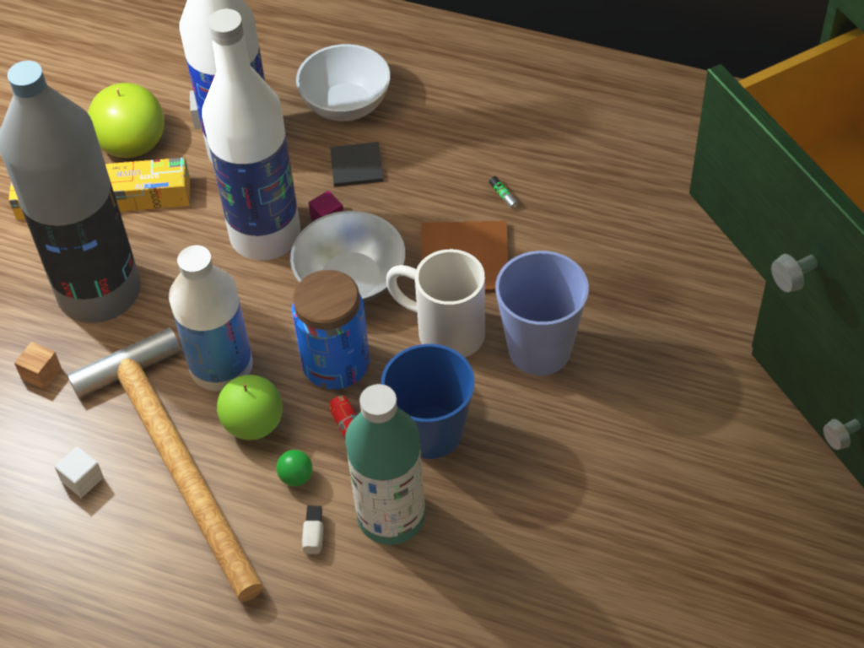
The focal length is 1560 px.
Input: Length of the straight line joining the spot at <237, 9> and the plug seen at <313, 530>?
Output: 0.52 metres
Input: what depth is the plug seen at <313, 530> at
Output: 1.42 metres
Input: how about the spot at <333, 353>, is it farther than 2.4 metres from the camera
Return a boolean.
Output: false
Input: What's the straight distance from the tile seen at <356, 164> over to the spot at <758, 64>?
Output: 0.49 metres
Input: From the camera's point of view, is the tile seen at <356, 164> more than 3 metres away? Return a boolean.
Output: false
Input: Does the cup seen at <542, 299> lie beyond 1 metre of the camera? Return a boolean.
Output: true
